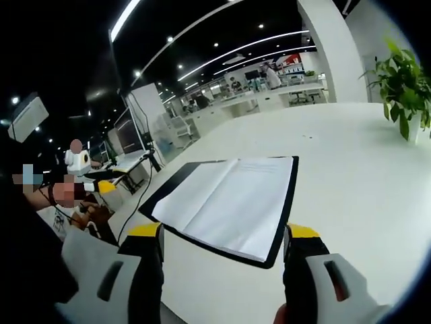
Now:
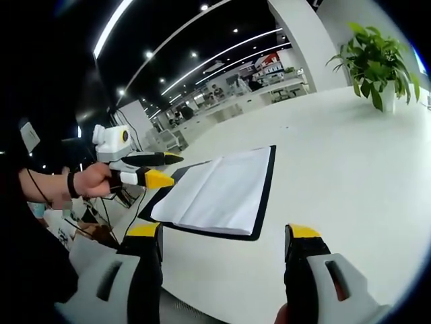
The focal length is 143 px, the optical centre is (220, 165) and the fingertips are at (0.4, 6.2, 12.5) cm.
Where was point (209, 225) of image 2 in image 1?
[218, 244]
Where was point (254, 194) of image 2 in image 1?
[273, 215]
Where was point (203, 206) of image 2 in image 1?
[212, 218]
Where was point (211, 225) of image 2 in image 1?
[220, 244]
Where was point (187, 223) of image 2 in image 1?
[192, 233]
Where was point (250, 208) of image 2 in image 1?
[267, 234]
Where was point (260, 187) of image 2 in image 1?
[280, 207]
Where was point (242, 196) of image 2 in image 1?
[259, 215]
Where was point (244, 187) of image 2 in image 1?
[262, 204]
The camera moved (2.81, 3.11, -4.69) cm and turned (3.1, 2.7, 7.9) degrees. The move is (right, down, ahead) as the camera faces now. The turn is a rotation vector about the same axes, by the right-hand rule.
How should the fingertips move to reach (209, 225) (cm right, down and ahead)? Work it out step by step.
In image 1: (218, 244)
Lens distortion: too large to triangulate
Estimated depth ≈ 26.3 cm
Right of the camera ≈ -2.3 cm
Down from the camera ≈ 11.9 cm
From the fingertips = (right, down, depth) - fingertips = (-2.3, 11.9, 26.3) - (0.4, 6.2, 12.5) = (-2.7, 5.7, 13.8) cm
Between the fingers? no
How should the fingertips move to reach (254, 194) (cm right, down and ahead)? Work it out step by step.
In image 1: (273, 215)
Lens distortion: too large to triangulate
Estimated depth ≈ 28.5 cm
Right of the camera ≈ 7.0 cm
Down from the camera ≈ 5.9 cm
From the fingertips = (right, down, depth) - fingertips = (7.0, 5.9, 28.5) - (0.4, 6.2, 12.5) = (6.6, -0.3, 16.0) cm
Between the fingers? no
